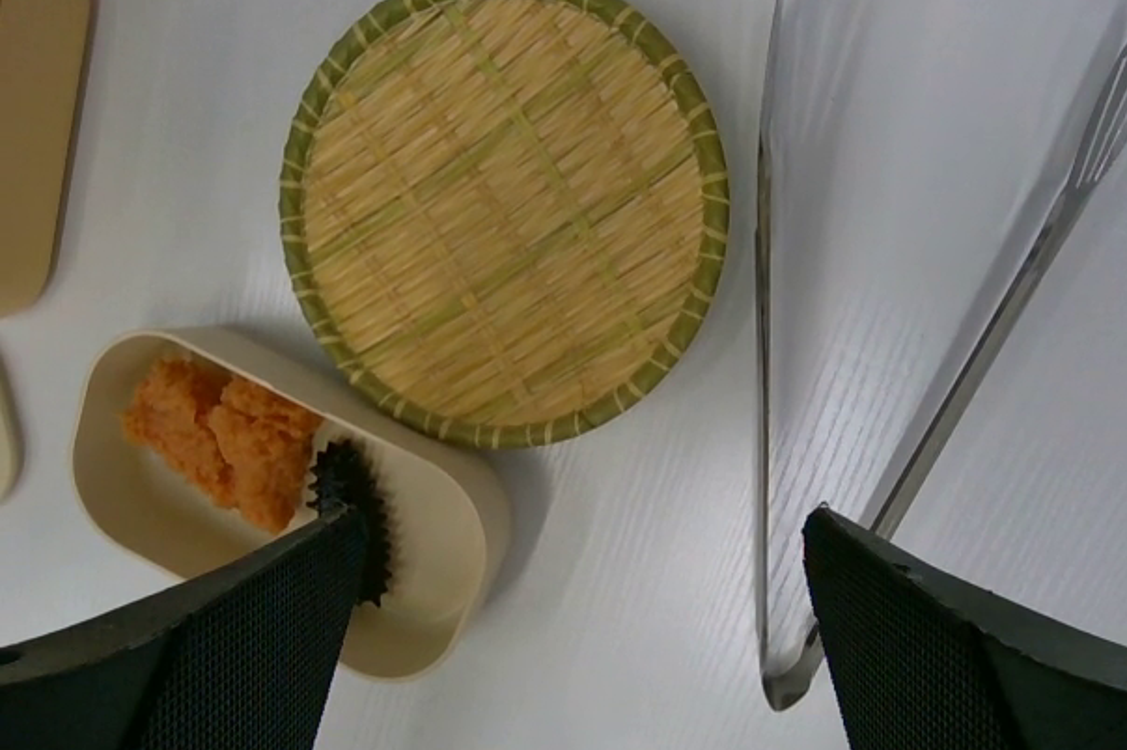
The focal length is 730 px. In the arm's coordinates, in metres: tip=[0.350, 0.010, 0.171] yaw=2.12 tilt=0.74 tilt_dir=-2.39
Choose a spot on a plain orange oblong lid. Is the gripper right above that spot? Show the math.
Plain orange oblong lid: at (43, 0)
Going straight down, the gripper lands at: (652, 413)
Offset right in the picture ≈ -0.244 m
Offset up in the picture ≈ 0.162 m
Picture right, in the arm's axes = (cos(yaw), sin(yaw)) = (cos(2.12), sin(2.12)) = (-0.522, 0.853)
Picture up, in the arm's axes = (-sin(yaw), cos(yaw)) = (-0.853, -0.522)
Move = offset right × picture right + offset up × picture up = -0.244 × (-0.522, 0.853) + 0.162 × (-0.853, -0.522) = (-0.011, -0.293) m
New position = tip + move = (0.350, 0.010) + (-0.011, -0.293) = (0.339, -0.283) m
Length of the move = √((-0.011)² + (-0.293)²) = 0.293 m
Lined up (within 0.02 m)? 0.293 ≥ 0.02, so no
